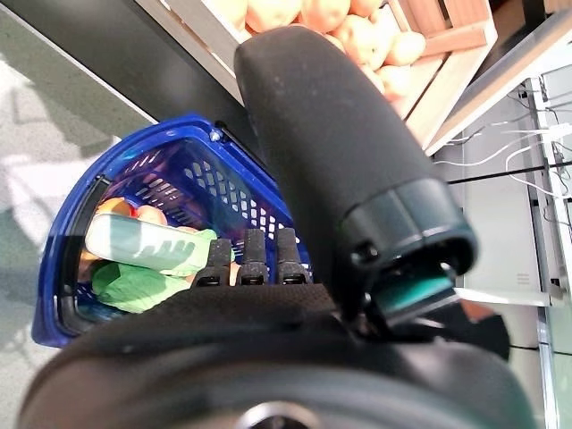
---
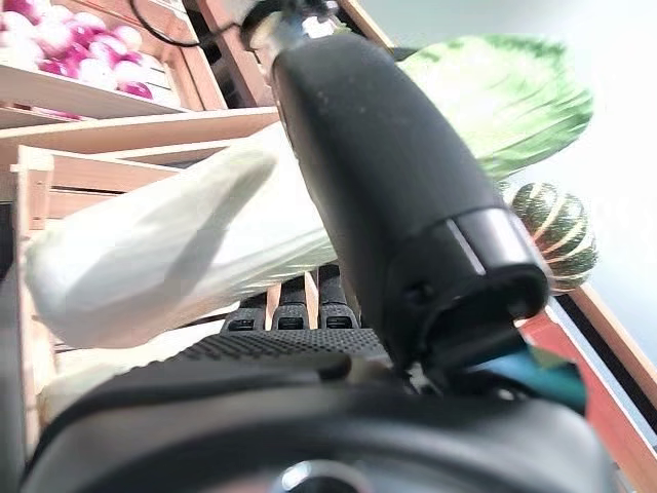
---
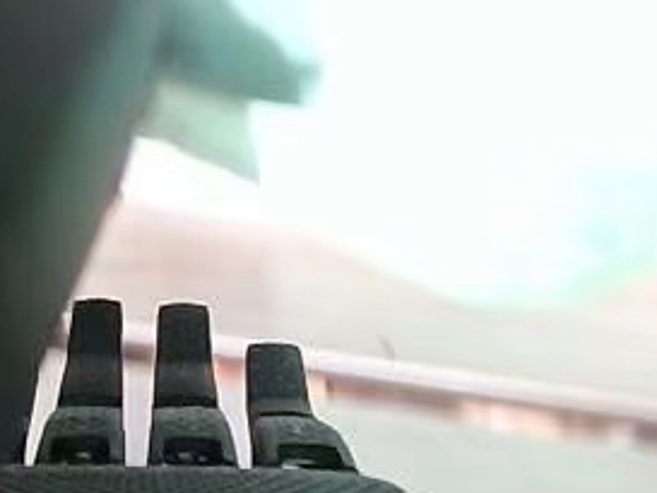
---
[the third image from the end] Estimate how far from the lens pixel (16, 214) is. 48.2 centimeters
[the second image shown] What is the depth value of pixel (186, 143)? 57.2 centimeters
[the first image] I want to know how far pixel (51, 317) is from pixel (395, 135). 32.7 centimeters
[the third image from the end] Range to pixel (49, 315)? 25.1 centimeters
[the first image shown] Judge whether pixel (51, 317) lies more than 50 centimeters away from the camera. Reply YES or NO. NO
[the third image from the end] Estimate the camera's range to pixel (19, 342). 47.3 centimeters
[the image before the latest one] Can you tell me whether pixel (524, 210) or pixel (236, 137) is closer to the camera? Pixel (524, 210)
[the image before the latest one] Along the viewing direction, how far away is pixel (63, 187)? 43.5 centimeters
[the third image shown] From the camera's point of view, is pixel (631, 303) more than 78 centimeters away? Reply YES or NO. NO
